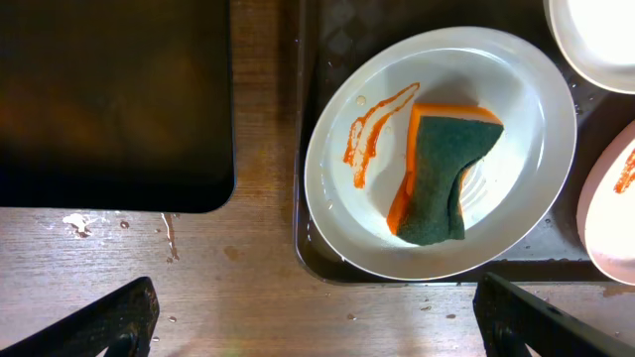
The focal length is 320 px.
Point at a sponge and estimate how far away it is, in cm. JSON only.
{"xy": [454, 132], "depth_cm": 20.2}
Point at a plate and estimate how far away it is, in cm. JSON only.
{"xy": [474, 65], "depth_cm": 21.3}
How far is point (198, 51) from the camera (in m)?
0.20
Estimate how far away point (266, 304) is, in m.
0.29
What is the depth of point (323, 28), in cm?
19.8
